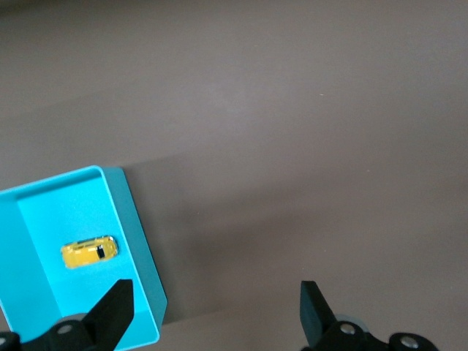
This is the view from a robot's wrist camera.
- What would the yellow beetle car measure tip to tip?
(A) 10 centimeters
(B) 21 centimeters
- A
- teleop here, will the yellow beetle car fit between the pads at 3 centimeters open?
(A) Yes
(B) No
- B
